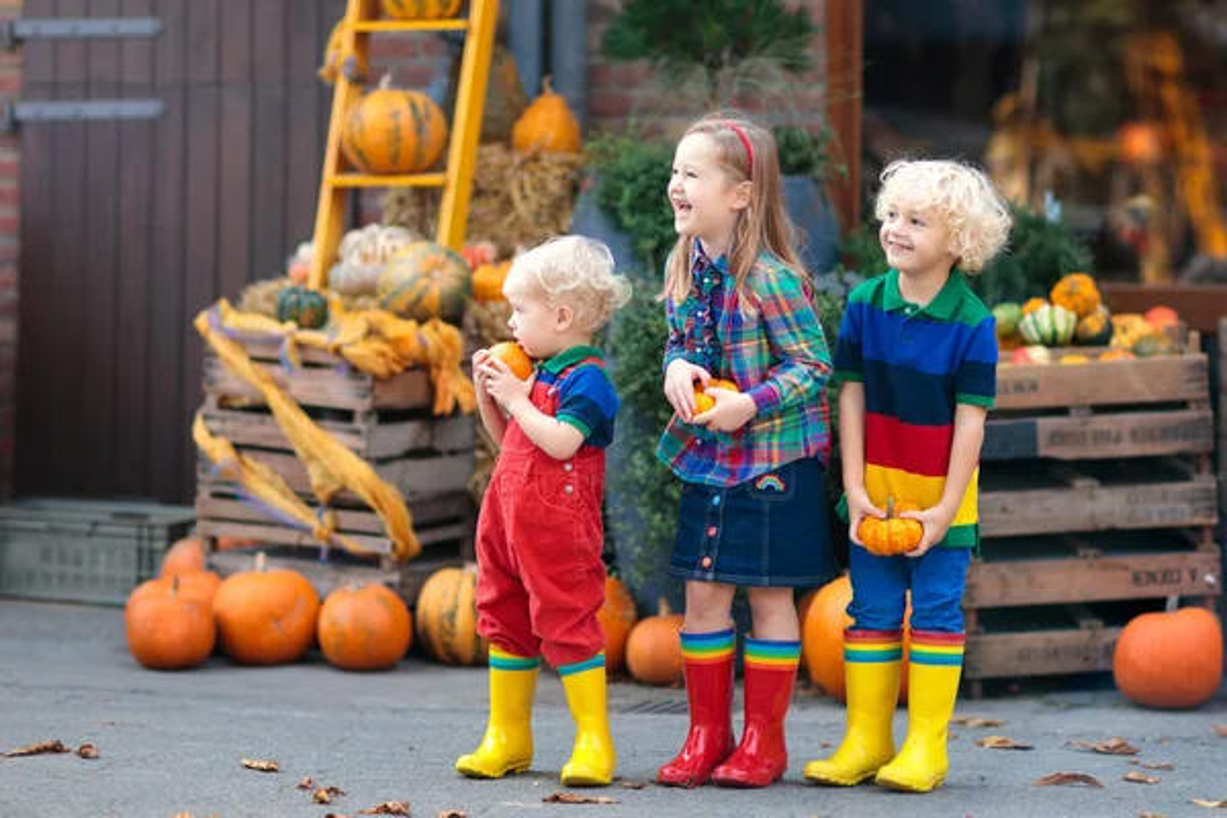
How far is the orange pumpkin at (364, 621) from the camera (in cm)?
1070.0
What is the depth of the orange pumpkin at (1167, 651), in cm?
979.2
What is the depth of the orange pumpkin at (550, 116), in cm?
1245.4
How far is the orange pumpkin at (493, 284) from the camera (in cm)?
1180.4
